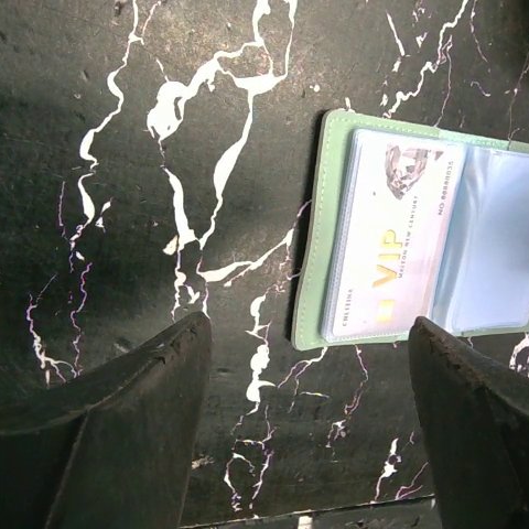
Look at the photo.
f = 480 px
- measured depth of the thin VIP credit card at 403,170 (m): 0.20
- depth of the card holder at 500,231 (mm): 237
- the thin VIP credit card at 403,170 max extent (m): 0.09
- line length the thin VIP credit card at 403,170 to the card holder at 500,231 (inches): 3
